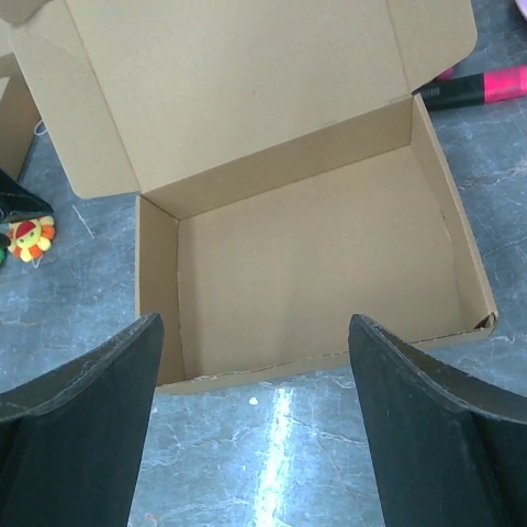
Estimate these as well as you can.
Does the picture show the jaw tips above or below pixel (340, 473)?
Above.
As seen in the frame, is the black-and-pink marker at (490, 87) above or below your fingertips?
Above.
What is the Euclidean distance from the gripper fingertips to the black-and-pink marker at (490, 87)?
12.8 in.
